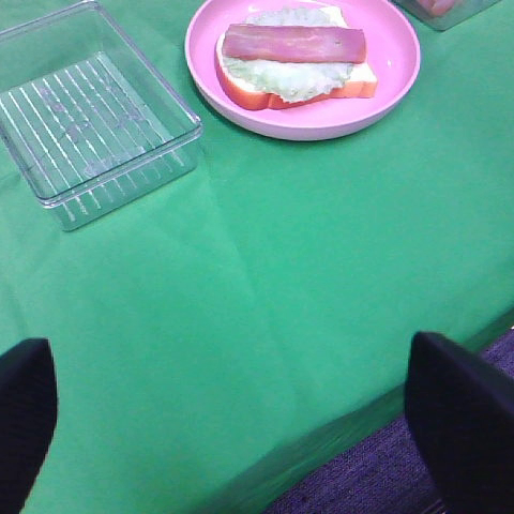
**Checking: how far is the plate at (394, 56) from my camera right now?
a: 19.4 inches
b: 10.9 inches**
a

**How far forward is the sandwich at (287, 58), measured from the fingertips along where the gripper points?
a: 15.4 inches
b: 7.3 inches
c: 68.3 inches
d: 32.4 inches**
a

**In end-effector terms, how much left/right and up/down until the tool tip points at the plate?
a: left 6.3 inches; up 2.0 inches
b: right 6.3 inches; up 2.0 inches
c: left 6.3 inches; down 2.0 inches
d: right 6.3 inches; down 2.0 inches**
b

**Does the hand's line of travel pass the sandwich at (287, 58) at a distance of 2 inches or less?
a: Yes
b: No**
b

